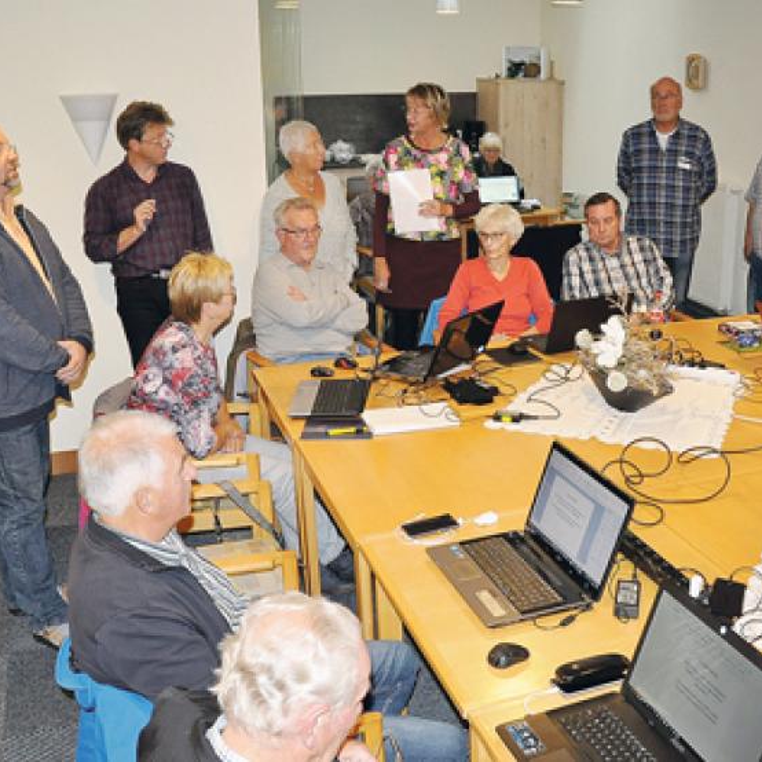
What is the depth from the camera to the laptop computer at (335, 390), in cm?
389.5
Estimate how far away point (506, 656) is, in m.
2.295
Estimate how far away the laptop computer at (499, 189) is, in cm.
843.0
